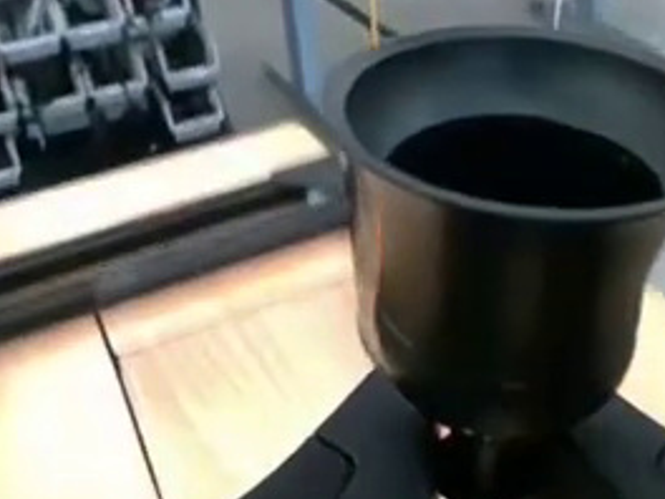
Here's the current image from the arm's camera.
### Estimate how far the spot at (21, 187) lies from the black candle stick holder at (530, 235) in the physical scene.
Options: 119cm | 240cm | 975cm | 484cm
240cm

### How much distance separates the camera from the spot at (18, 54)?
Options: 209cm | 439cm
209cm

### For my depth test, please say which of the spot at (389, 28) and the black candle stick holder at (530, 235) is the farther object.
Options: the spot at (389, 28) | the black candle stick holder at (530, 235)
the spot at (389, 28)

